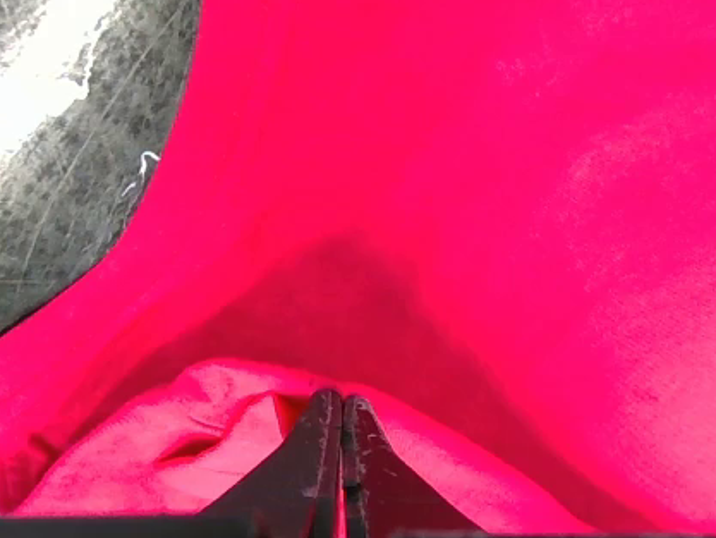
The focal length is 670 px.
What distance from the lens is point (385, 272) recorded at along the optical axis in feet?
0.691

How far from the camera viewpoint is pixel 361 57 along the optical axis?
0.181 meters

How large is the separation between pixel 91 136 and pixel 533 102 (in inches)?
4.80

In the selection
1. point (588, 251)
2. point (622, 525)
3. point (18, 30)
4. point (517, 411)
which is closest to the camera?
point (18, 30)

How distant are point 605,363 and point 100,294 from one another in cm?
17.0

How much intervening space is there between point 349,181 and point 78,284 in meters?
0.086

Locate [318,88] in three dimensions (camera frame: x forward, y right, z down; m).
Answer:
(0.183, -0.011, -0.048)

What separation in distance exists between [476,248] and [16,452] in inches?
6.31

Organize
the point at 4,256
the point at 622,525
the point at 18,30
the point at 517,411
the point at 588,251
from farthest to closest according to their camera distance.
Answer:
the point at 622,525 → the point at 517,411 → the point at 588,251 → the point at 4,256 → the point at 18,30

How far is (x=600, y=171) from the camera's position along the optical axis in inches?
8.02

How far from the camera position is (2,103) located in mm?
176

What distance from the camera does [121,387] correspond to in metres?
0.208

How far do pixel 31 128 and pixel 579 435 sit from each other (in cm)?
20.9

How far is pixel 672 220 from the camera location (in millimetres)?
214

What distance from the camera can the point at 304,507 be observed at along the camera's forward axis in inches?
3.23

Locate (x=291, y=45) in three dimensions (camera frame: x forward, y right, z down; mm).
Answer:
(178, -17, -57)

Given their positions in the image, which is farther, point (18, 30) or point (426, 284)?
point (426, 284)

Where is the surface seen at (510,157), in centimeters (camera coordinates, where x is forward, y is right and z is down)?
(19.9, 4.5, -3.2)

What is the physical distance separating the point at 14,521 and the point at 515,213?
0.618ft

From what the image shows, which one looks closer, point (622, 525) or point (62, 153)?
point (62, 153)

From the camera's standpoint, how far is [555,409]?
242 mm

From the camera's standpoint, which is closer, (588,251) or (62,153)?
(62,153)

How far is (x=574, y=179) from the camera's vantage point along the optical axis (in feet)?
0.670
